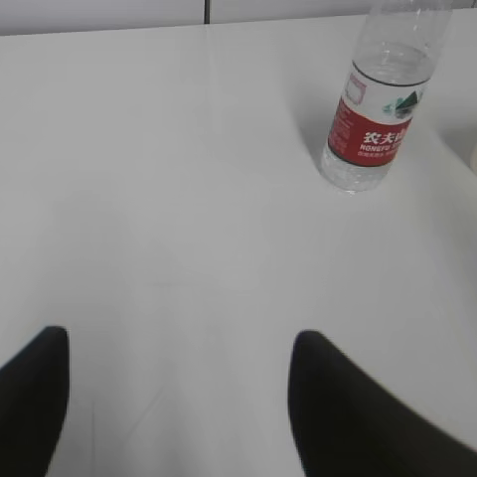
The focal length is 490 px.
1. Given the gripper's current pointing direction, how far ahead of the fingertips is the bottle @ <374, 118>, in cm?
Roughly 30.2 cm ahead of the tips.
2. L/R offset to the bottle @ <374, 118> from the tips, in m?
Just about 0.157 m to the right.
